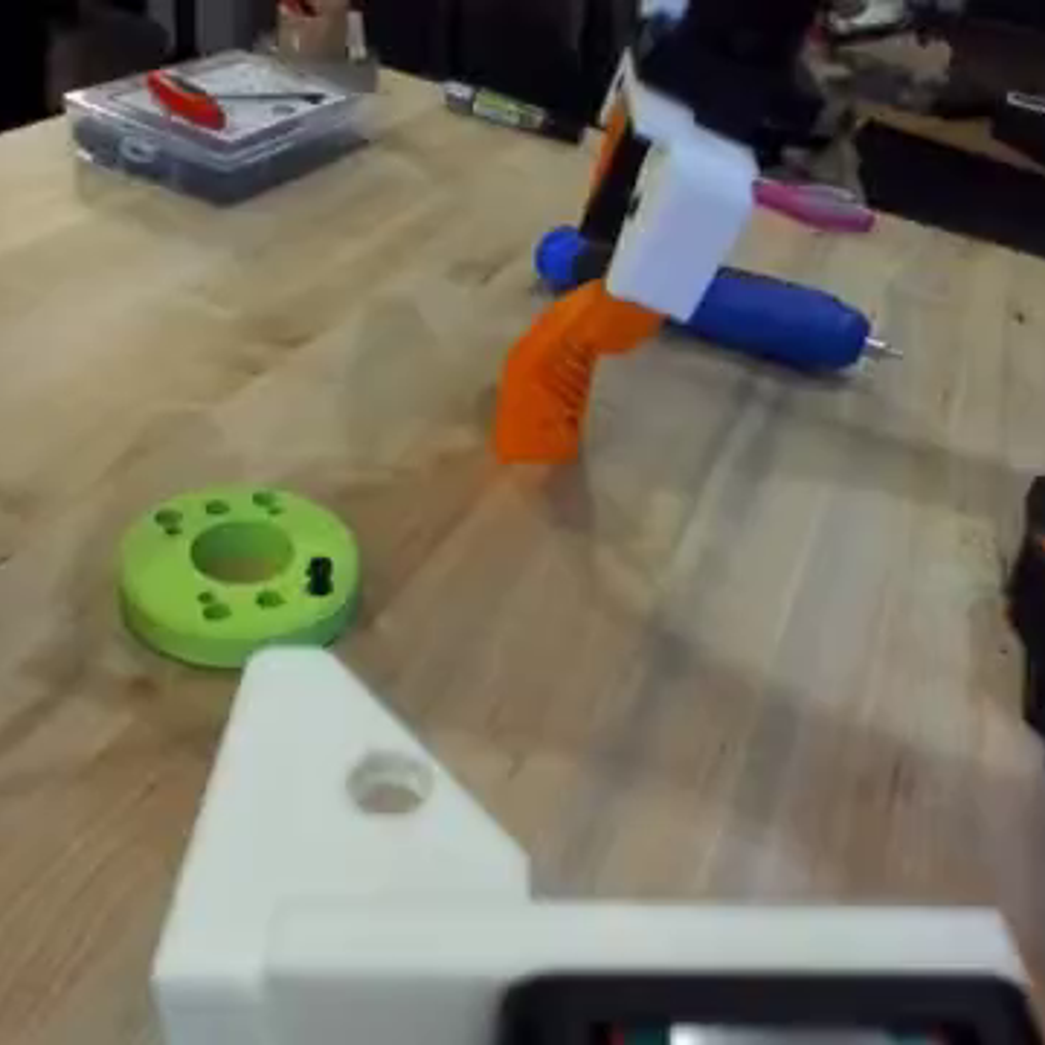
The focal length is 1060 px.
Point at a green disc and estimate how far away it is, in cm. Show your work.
Position in the image: (236, 555)
Edge pixels: (120, 576), (358, 576)
Size in pixels = 358 - 120 = 238 px
Actual size ≈ 8.4 cm
Distance from the camera = focal length × actual size / size in pixels = 1060 × 8.4 / 238 = 37.4 cm
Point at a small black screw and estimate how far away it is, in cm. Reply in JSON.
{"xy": [320, 564], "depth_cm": 38.3}
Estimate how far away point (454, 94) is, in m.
0.931
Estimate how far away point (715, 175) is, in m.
0.364
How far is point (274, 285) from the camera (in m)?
0.611
